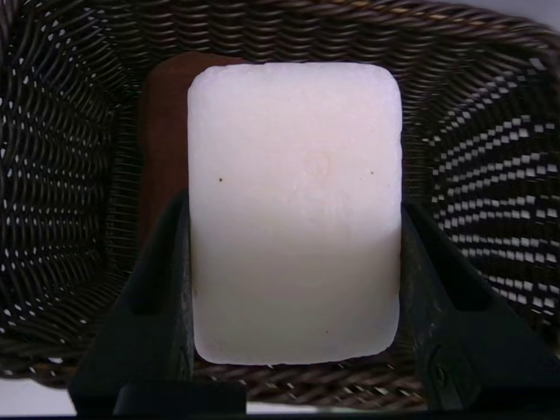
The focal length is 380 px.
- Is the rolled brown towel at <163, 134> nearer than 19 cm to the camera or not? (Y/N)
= N
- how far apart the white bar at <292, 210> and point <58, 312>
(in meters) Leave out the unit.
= 0.148
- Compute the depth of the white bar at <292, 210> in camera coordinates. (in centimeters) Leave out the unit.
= 10.9
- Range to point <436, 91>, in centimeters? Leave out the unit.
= 25.0
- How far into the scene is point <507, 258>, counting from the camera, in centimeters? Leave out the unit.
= 21.8
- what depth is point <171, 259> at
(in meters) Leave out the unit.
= 0.098
